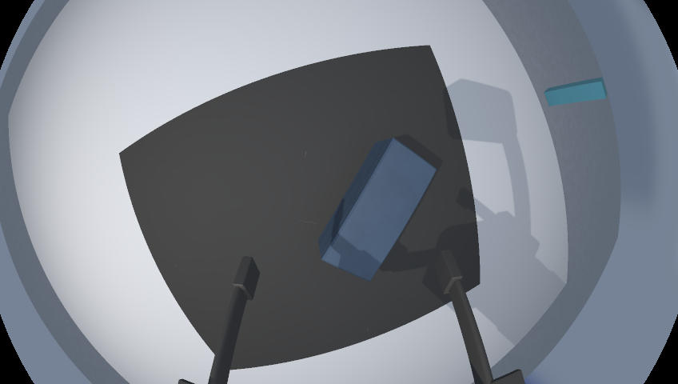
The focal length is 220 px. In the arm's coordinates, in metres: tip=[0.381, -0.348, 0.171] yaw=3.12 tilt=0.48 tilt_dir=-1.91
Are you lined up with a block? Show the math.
Block: at (375, 209)
Going straight down, the gripper lands at: (325, 212)
Gap right in the image ≈ 0.037 m
Gap up in the image ≈ 0.012 m
Image right, in the arm's axes = (cos(yaw), sin(yaw)) = (cos(3.12), sin(3.12)) = (-1.000, 0.022)
Image up, in the arm's axes = (-sin(yaw), cos(yaw)) = (-0.022, -1.000)
Move = gap right * image right + gap up * image up = 0.037 * (-1.000, 0.022) + 0.012 * (-0.022, -1.000) = (-0.037, -0.011) m
New position = tip + move = (0.381, -0.348) + (-0.037, -0.011) = (0.344, -0.359) m
Distance to move = sqrt((-0.037)^2 + (-0.011)^2) = 0.039 m
Lined up (within 0.02 m)? 0.039 >= 0.02, so no
